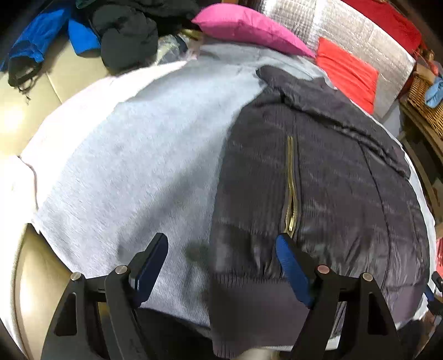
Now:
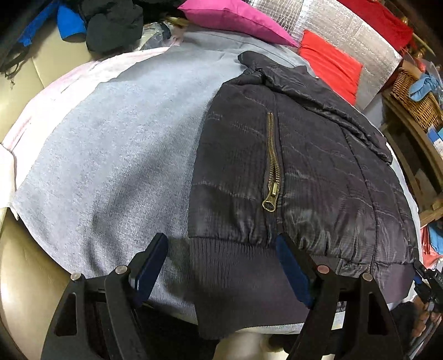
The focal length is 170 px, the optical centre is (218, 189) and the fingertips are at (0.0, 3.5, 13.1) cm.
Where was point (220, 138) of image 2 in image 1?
[240, 171]
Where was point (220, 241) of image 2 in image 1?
[237, 277]
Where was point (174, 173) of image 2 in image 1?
[195, 207]
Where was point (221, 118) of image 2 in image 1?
[240, 149]
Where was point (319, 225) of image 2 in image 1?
[331, 258]
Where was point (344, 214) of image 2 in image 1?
[357, 246]
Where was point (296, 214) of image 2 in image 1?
[310, 248]
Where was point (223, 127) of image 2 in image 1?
[243, 158]
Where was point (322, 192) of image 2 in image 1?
[337, 223]
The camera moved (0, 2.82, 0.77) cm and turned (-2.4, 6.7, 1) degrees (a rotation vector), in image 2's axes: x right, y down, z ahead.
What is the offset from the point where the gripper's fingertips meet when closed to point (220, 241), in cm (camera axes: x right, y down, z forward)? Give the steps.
Same point in image 1: (237, 277)
Lens distortion: too large to triangulate
Estimated depth ≈ 12.7 cm
Right of the camera = (x − centre x) × depth / focal length = (220 − 218) × 12.7 / 170 = 0.1 cm
Down from the camera = (y − centre y) × depth / focal length = (241 − 189) × 12.7 / 170 = 3.9 cm
From the fingertips = (right, down, depth) − fingertips = (0.1, 3.9, 12.7) − (0.0, 3.5, 13.1) = (0.1, 0.4, -0.4) cm
Would closing now pinch that exact spot? yes
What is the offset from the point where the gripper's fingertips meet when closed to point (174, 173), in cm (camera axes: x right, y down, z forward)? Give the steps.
Same point in image 1: (195, 207)
Lens distortion: small
Corrected for the turn = (195, 207) rotated by (2.4, -6.7, -1) degrees = (175, 201)
Parallax in y = 201 − 173 = 28 px
Pixels from centre = 201 − 189 = 12 px
Depth = (focal length × move down − pixels from centre × move ahead) / parallax = (170 × 2.82 − 12 × 0.77) / 28 = (479.4 − 9.24) / 28 = 470.16 / 28 = 16.8 cm
Right of the camera ≈ -4.5 cm
Down from the camera ≈ -1.7 cm
From the fingertips = (right, down, depth) − fingertips = (-4.5, -1.7, 16.8) − (0.0, 3.5, 13.1) = (-4.5, -5.2, 3.7) cm
Would closing now pinch that exact spot? no
